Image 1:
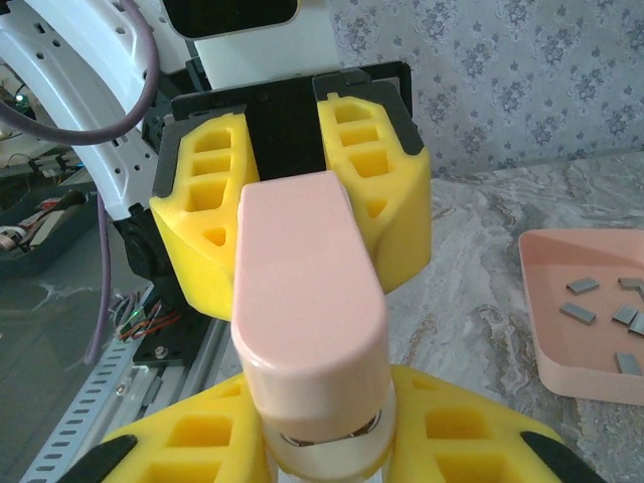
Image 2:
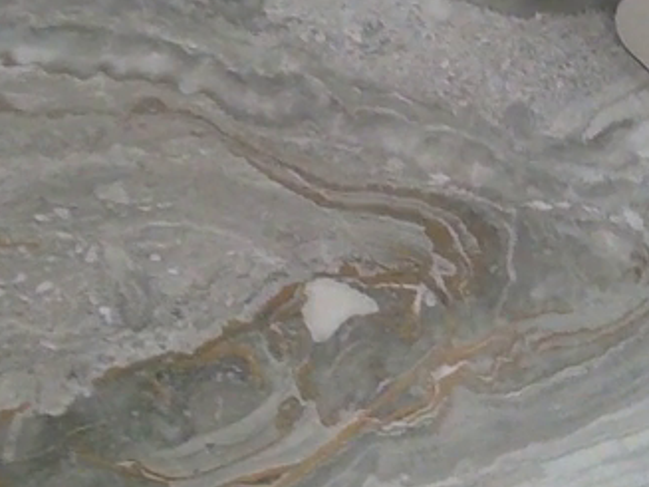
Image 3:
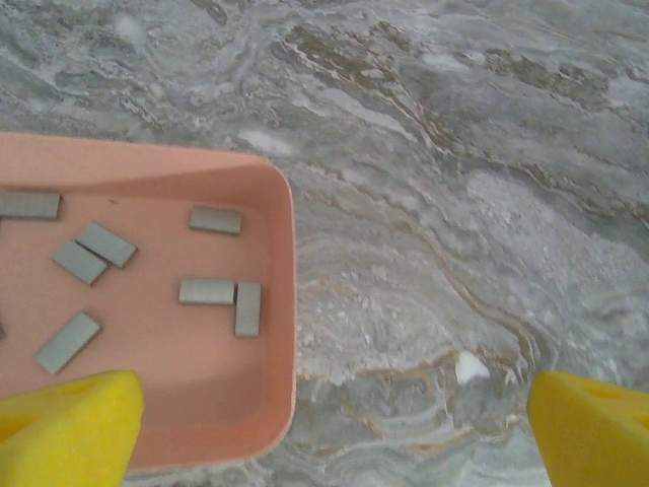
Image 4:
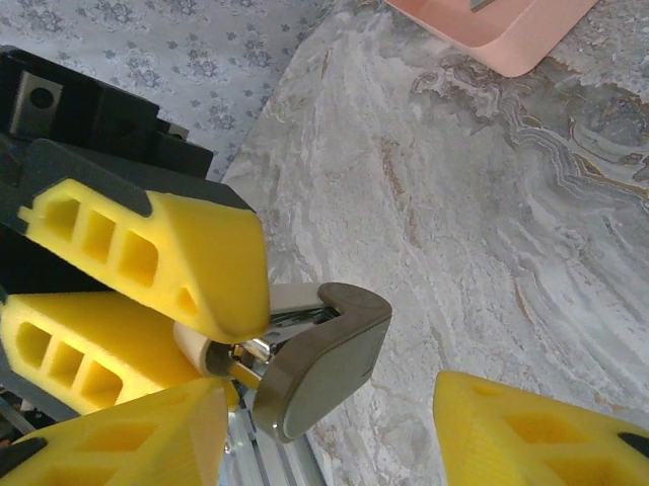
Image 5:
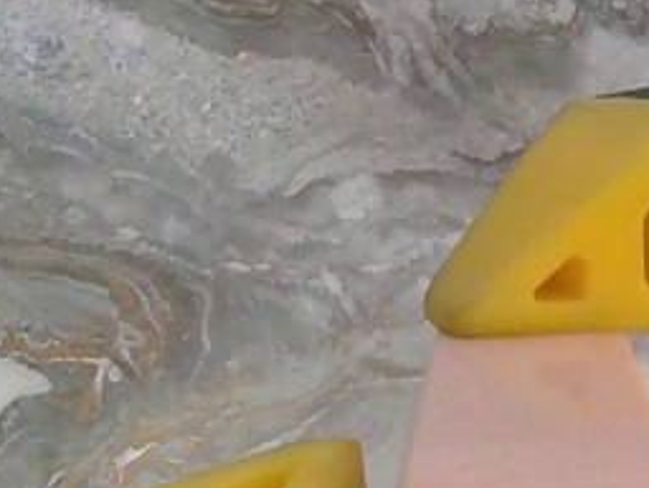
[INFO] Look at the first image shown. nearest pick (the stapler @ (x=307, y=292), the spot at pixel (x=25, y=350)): The stapler @ (x=307, y=292)
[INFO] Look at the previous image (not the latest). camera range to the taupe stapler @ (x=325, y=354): 3.7 inches
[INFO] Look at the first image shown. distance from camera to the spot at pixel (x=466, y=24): 22.6 inches
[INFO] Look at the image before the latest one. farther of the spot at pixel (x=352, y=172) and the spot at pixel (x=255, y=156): The spot at pixel (x=255, y=156)
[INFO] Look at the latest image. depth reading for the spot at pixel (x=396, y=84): 15.4 inches
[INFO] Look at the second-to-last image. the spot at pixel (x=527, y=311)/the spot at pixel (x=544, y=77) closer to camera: The spot at pixel (x=527, y=311)
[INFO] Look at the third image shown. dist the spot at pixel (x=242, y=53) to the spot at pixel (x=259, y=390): 8.1 inches
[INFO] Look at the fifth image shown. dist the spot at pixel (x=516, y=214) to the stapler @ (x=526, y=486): 2.1 inches
